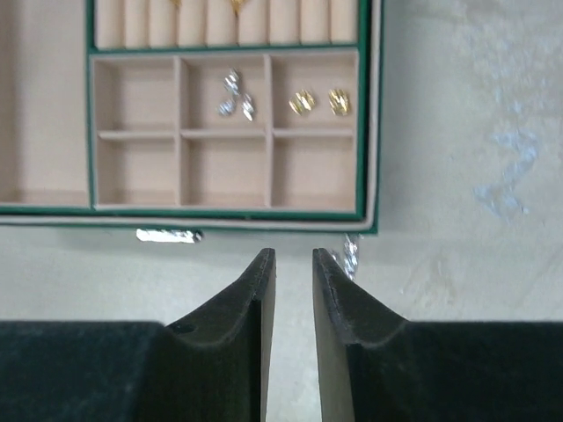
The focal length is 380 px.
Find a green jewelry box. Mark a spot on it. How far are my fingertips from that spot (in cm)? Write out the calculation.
Where the fingertips would meet: at (293, 256), depth ≈ 15.0 cm
Green jewelry box: at (107, 147), depth ≈ 21.4 cm
Ahead = object depth − fingertip depth = 21.4 − 15.0 = 6.4 cm
Right of the fingertips ≈ -10.5 cm
Down from the fingertips ≈ -5.5 cm
Total distance = √(ahead² + right² + down²) = √(6.4² + (-10.5)² + (-5.5)²) = 13.5 cm
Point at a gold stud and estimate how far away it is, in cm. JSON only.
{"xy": [338, 96], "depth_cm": 20.8}
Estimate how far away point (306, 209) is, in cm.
19.8
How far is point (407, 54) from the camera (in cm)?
24.5
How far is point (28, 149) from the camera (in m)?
0.228
